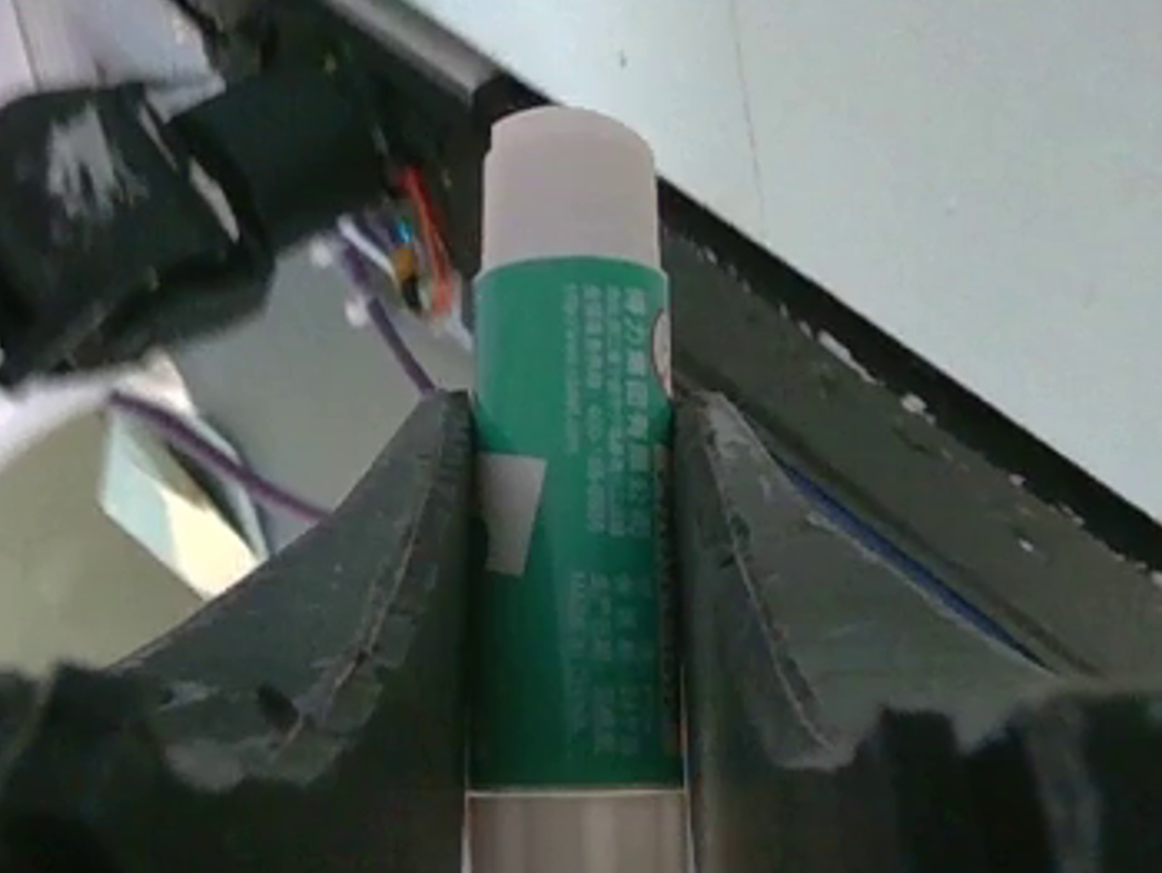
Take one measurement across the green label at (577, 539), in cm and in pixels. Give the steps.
Real size ≈ 4.8 cm
Edges: (577, 260), (577, 785)
Size in the image = 785 − 260 = 525 px
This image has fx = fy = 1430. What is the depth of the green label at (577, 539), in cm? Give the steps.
Distance = focal length × real size ÷ size in the image = 1430 × 4.8 ÷ 525 = 13.1 cm
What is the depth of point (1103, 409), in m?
0.334
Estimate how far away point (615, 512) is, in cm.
12.8
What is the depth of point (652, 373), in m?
0.138
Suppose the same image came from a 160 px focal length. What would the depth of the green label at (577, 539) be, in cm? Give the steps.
Distance = focal length × real size ÷ size in the image = 160 × 4.8 ÷ 525 = 1.5 cm
